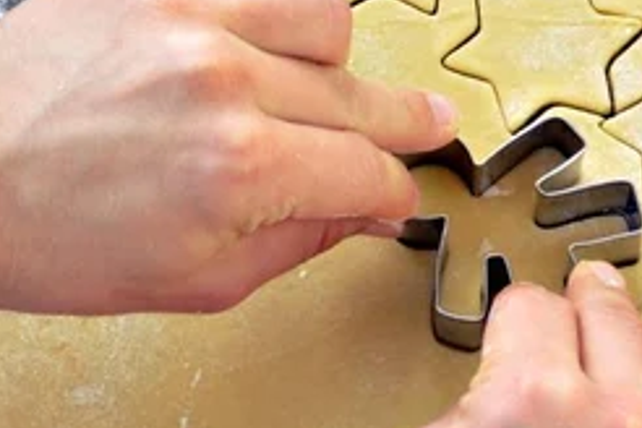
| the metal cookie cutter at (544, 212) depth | 55 cm. |
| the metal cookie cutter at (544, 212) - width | 6 cm. |
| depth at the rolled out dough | 54 cm. |
